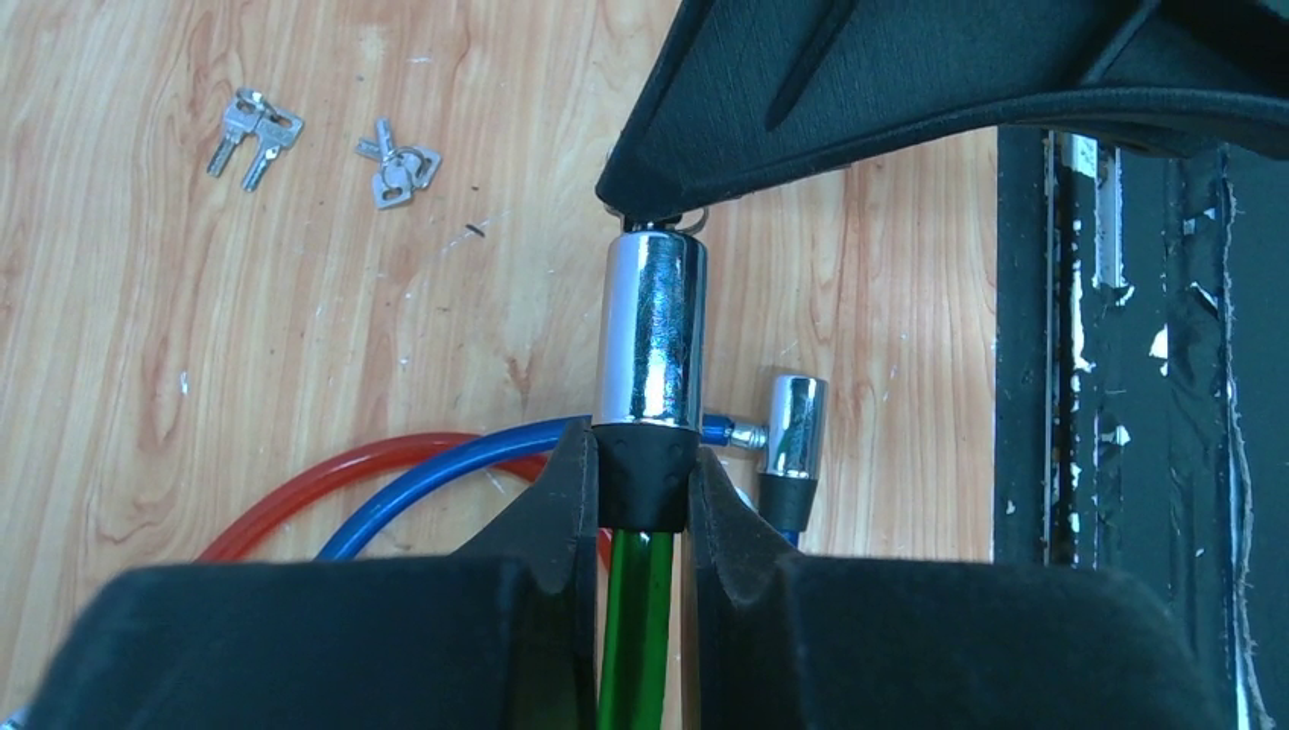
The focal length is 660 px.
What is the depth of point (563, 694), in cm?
5.7
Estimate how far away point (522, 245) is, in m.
0.292
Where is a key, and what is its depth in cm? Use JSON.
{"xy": [243, 113], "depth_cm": 30.1}
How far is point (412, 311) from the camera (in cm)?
28.8
